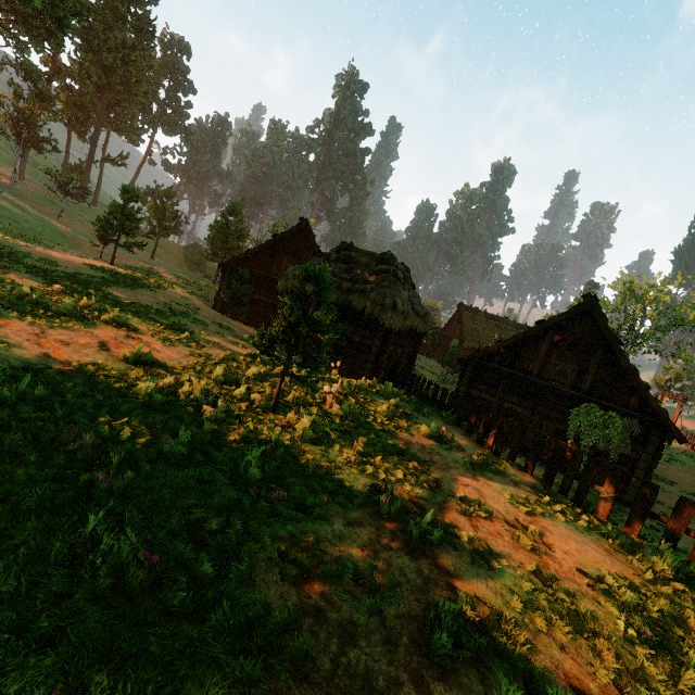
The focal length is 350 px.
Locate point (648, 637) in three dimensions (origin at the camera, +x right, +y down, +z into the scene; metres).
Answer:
(3.80, 3.66, 4.38)

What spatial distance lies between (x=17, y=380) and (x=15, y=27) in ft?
138

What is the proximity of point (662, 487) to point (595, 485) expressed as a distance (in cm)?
1663

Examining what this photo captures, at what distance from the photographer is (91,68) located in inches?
1594

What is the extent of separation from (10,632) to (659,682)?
20.6ft

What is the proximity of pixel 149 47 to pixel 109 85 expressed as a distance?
8.23 metres

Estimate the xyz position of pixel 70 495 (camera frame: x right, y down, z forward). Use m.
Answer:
(-3.08, 1.65, 3.86)

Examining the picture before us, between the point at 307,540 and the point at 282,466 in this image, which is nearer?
the point at 307,540

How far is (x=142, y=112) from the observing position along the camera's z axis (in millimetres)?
52594

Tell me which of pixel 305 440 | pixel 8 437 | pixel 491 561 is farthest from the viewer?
pixel 305 440

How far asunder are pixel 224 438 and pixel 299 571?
3.07 m

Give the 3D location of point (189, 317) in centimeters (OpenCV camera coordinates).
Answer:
(-713, -135, 1568)

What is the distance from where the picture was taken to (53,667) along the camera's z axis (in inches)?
91.0

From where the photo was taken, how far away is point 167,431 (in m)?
5.69

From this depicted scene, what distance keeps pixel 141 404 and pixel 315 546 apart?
14.2ft

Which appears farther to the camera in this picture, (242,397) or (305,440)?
(242,397)

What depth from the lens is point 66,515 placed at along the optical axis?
351 centimetres

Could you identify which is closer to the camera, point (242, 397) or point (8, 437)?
point (8, 437)

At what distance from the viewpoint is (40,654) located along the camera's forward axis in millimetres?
2412

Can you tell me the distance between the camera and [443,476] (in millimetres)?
7668

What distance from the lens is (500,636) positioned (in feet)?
12.4

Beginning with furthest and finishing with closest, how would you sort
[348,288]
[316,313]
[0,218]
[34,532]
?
1. [0,218]
2. [348,288]
3. [316,313]
4. [34,532]

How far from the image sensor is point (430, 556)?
4.84m
